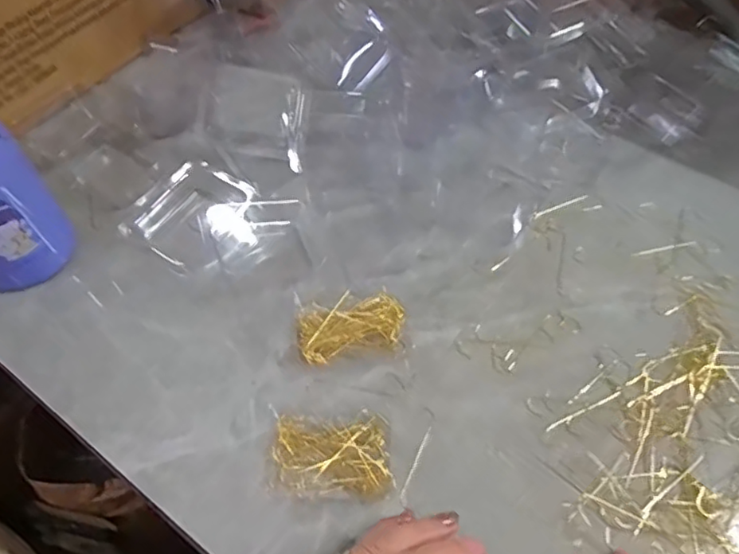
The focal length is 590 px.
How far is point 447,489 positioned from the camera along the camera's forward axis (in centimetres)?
35.5

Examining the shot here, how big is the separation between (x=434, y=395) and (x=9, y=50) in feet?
1.485

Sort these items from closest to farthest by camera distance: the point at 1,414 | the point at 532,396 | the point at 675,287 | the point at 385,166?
the point at 532,396
the point at 675,287
the point at 385,166
the point at 1,414

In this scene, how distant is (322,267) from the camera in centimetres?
43.9

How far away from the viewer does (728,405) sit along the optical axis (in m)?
0.380

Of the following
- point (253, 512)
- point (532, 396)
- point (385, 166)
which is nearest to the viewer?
point (253, 512)

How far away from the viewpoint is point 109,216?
1.577ft

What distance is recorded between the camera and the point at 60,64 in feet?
1.739

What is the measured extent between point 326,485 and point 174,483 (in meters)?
0.093

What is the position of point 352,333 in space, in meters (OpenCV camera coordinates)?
(-0.012, 0.038, 0.398)

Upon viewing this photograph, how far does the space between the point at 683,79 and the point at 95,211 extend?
0.517m

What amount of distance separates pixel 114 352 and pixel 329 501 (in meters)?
0.184

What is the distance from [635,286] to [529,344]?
0.092m

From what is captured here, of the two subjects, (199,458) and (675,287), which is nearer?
(199,458)

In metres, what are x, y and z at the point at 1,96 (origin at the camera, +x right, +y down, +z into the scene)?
(-0.324, -0.158, 0.502)

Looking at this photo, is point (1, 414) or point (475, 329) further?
point (1, 414)

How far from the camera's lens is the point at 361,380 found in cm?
39.0

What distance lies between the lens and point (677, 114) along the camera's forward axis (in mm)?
514

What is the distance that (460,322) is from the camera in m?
0.413

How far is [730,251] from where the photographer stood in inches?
17.49

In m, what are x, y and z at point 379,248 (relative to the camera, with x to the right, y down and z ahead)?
(0.007, -0.021, 0.450)

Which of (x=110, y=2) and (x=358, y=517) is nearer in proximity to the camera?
(x=358, y=517)
